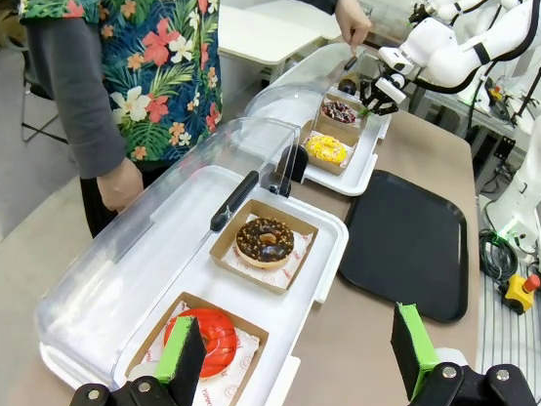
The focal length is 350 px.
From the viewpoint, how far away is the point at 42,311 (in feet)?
1.196

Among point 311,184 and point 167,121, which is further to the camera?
point 311,184

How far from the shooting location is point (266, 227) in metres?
0.574

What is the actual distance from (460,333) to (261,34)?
135.8 centimetres

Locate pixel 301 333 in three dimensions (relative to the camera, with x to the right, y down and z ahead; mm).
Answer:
(44, 187, 480)

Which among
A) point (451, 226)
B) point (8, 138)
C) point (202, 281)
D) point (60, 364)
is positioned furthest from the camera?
point (8, 138)

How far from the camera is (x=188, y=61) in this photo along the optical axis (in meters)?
0.580

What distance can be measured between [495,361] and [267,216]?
0.605 m

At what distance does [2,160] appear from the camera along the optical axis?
6.200 feet

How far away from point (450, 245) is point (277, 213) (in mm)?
376

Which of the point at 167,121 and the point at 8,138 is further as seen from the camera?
the point at 8,138

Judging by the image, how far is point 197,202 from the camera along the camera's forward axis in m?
0.624

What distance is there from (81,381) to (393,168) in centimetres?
78.5

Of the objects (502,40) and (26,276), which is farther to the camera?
(26,276)

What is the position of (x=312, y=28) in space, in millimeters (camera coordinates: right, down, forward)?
(205, -899, 1658)

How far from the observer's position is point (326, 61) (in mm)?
816

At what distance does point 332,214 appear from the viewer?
676 millimetres

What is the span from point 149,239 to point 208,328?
0.643 feet

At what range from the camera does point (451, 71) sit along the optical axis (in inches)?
28.21

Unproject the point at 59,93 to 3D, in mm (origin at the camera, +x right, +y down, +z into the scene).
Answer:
(-295, -157, 418)

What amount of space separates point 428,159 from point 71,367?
934 mm

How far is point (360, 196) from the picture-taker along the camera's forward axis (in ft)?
2.387

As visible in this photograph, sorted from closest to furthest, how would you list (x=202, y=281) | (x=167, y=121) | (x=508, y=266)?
(x=202, y=281), (x=167, y=121), (x=508, y=266)
